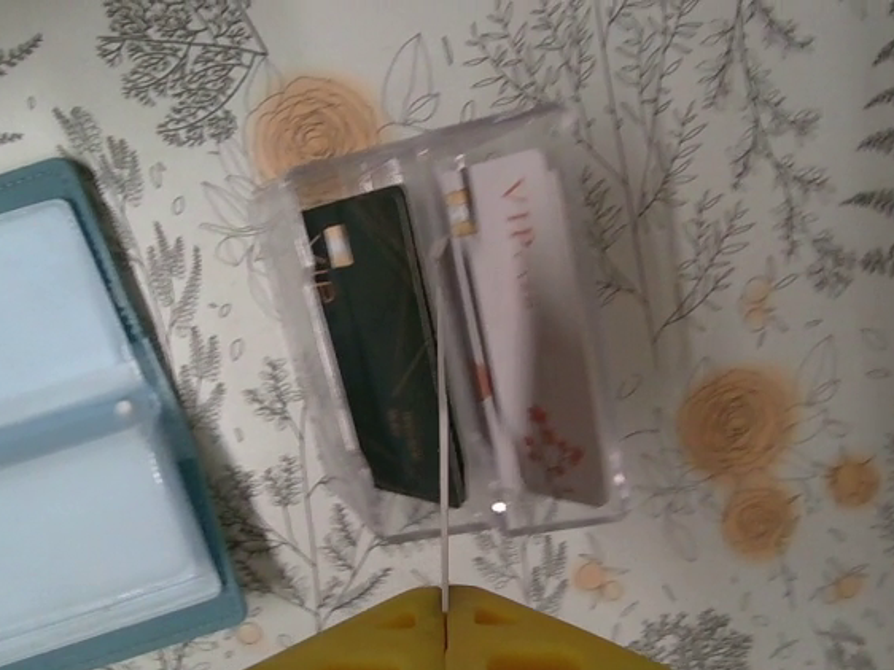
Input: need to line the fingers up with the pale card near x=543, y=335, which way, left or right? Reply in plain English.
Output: Compared with the jaws, the pale card near x=543, y=335 is off to the right.
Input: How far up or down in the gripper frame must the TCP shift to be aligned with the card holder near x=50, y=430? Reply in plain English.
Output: In the end effector's frame, the vertical correction needed to align with the card holder near x=50, y=430 is 2.5 centimeters down.
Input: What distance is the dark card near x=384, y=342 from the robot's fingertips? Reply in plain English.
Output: The gap between the jaw tips and the dark card near x=384, y=342 is about 9.2 centimeters.
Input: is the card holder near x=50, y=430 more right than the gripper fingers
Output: No
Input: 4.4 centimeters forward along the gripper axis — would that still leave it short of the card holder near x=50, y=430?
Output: Yes
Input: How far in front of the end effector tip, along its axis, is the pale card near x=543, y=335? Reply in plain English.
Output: Along the gripper's pointing direction, the pale card near x=543, y=335 lies ahead of the fingertips by 7.6 centimeters.
